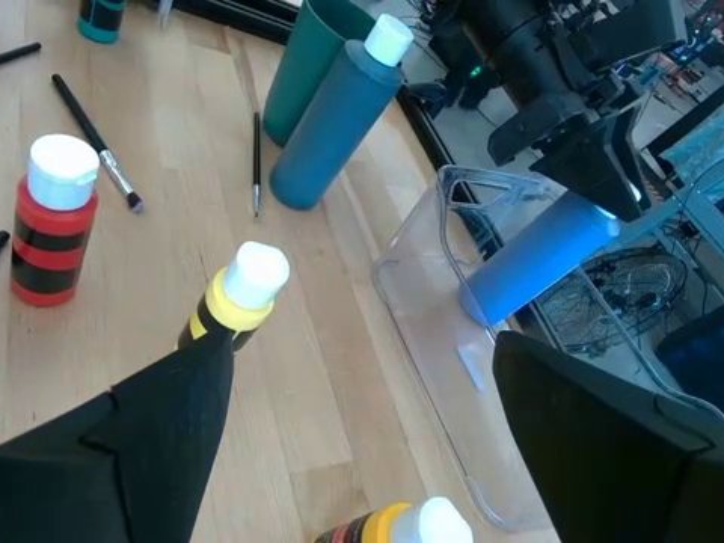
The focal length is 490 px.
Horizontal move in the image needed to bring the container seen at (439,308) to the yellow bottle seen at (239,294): left.
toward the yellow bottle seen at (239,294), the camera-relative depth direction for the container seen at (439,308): closer
